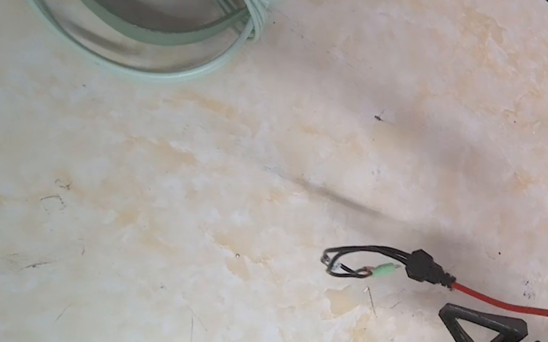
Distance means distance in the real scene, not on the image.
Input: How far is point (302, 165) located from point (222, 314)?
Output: about 15.3 centimeters
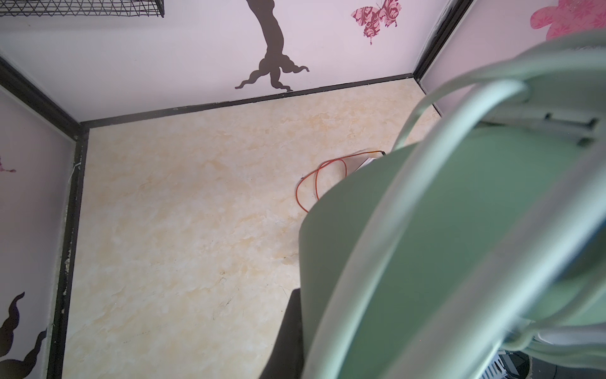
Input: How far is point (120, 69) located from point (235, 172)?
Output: about 36.7 centimeters
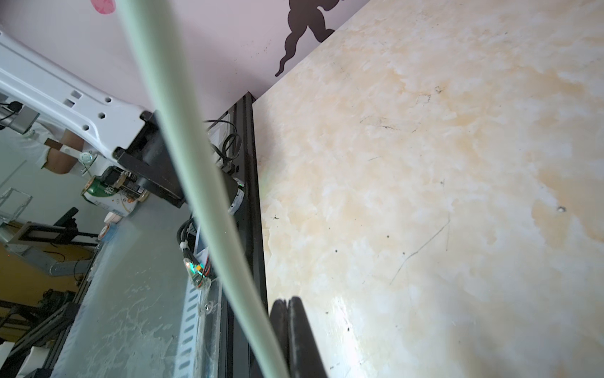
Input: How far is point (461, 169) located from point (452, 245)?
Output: about 6.0 centimeters
